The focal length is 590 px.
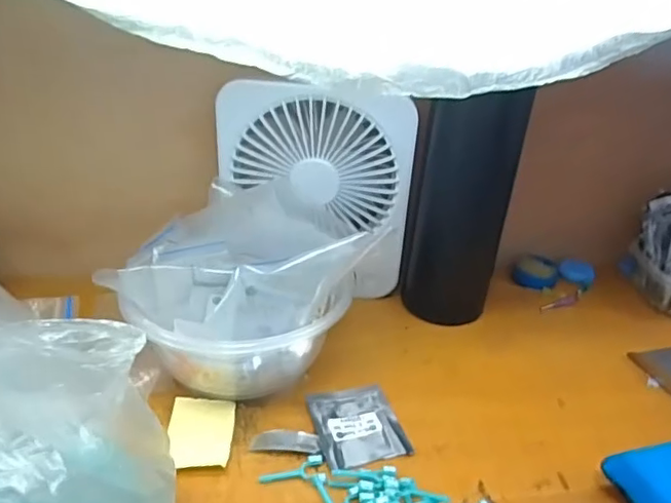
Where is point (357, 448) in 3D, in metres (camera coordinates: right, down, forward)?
(0.012, 0.109, 0.327)

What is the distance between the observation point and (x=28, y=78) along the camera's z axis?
0.409 metres

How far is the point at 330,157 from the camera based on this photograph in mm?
395

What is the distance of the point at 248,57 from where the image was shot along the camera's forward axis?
0.259 meters

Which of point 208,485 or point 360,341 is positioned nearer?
point 208,485

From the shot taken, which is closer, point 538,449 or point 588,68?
point 588,68

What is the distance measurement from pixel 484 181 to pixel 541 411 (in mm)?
152

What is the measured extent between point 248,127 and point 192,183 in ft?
0.242

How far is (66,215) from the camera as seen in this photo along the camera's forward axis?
0.435 m

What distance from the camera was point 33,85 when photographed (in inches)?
16.18

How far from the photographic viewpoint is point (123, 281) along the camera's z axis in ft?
1.066

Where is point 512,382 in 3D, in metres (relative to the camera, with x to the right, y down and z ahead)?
(0.117, 0.087, 0.387)

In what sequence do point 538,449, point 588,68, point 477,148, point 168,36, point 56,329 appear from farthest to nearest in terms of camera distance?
point 477,148 → point 538,449 → point 588,68 → point 168,36 → point 56,329

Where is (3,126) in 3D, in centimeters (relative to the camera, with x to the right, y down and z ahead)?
(-22.5, -8.5, 41.3)

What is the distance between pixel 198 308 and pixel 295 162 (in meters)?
0.124

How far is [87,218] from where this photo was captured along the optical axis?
0.437 m

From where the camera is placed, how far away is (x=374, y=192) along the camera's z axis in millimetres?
409

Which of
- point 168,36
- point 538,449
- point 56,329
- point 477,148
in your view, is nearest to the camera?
point 56,329

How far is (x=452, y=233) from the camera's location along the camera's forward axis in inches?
16.23

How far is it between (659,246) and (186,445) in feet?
1.234

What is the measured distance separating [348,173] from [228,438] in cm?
18.4

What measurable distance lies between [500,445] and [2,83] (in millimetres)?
395

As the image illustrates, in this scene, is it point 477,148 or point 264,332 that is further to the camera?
point 477,148
